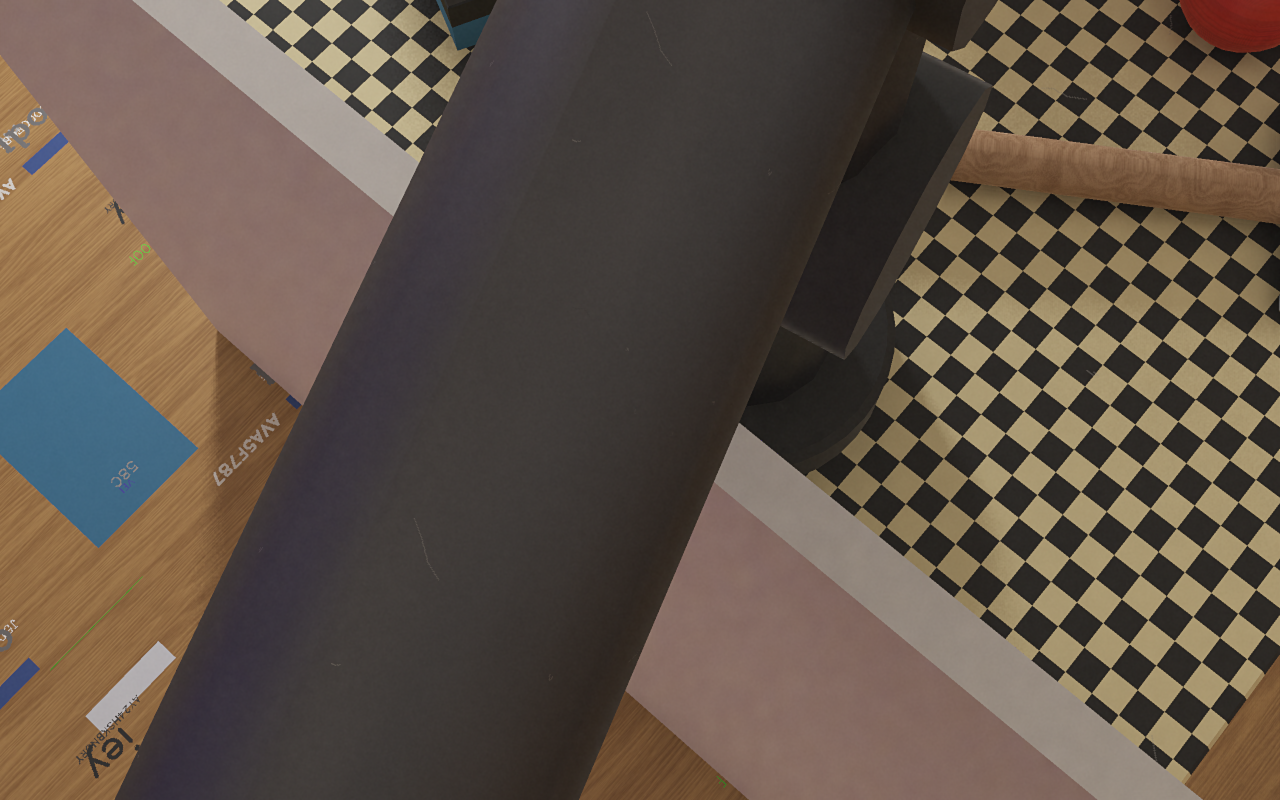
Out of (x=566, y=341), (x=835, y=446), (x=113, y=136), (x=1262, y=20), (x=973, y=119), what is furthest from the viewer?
(x=113, y=136)

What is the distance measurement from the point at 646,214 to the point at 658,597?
7.1cm

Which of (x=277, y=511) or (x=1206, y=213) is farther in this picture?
(x=1206, y=213)

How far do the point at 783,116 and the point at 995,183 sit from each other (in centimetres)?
45.0

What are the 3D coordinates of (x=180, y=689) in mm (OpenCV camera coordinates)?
(-80, 50, 256)

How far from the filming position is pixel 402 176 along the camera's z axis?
0.494 m

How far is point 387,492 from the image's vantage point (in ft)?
0.803

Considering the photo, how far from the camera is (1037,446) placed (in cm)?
66.2

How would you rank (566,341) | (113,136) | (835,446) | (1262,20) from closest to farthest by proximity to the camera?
(566,341) → (835,446) → (1262,20) → (113,136)

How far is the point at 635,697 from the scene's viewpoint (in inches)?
48.39

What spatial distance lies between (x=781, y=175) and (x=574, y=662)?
95mm

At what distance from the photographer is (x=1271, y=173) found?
0.676 meters

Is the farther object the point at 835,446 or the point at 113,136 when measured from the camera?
the point at 113,136

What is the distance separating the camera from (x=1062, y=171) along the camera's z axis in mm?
679

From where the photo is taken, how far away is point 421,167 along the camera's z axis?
27.6cm

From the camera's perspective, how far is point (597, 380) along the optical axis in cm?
25.0

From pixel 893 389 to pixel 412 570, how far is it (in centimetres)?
45.7

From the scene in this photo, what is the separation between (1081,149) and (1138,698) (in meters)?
0.249

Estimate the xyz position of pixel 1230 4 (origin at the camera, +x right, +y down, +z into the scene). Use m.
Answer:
(0.273, -0.183, 0.681)

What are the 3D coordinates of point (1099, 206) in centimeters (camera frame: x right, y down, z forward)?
(21.8, -9.2, 69.9)

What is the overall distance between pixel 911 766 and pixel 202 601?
0.840 meters

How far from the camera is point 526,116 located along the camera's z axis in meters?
0.260
